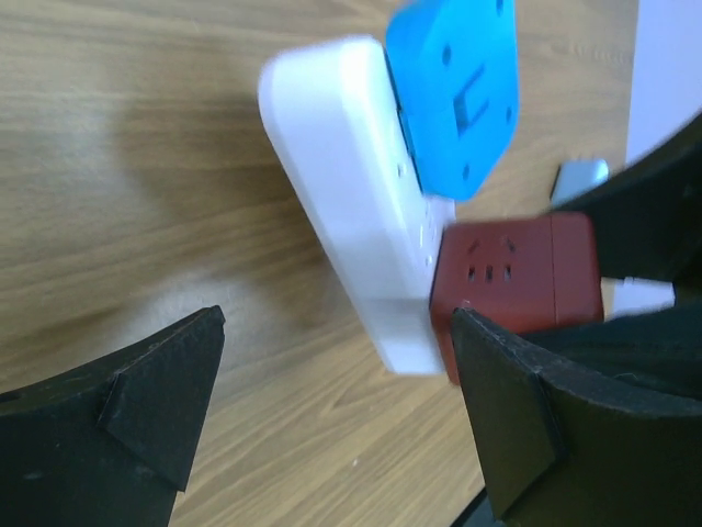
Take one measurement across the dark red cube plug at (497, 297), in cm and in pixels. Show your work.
Physical size ≈ 5.5 cm
Edge pixels: (430, 307), (599, 283)
Size in the image = √((599 - 430)² + (307 - 283)²) = 171 px
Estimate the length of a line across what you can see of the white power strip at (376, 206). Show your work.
Physical size ≈ 10.1 cm
Edge pixels: (305, 48), (430, 324)
Size in the image = √((430 - 305)² + (324 - 48)²) = 303 px
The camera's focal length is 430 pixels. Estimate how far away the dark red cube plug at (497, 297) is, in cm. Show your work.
Depth = focal length · physical size / size in the image = 430 · 5.5 / 171 = 13.8 cm
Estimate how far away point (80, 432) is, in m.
0.07
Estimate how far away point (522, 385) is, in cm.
9.1
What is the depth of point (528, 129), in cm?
37.5
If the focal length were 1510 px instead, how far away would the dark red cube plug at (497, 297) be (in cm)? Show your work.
Depth = focal length · physical size / size in the image = 1510 · 5.5 / 171 = 48.6 cm
